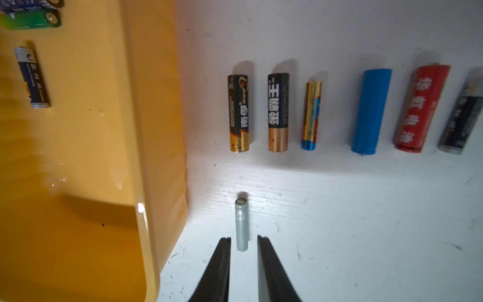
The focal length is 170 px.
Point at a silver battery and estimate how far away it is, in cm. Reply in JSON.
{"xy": [242, 225], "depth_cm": 13.8}
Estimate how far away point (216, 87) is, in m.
0.122
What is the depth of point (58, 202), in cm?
16.6
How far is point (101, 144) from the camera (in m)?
0.146
